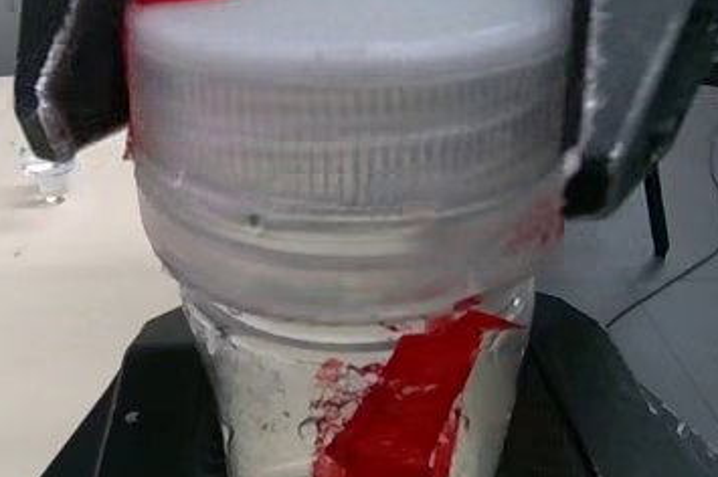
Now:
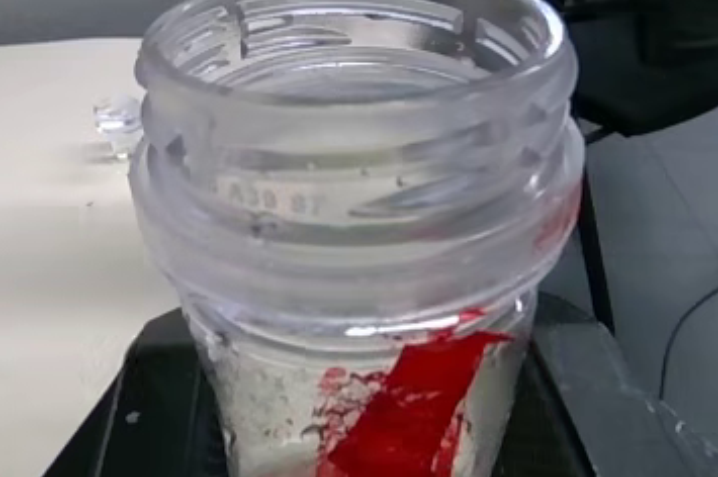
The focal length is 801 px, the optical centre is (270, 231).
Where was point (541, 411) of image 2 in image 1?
on the gripper
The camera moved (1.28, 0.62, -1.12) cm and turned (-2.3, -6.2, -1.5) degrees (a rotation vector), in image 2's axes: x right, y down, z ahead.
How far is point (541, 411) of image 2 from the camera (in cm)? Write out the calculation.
Match in image 1: it moves with the camera, so can't triangulate
Depth by eye ~ 6.6 cm
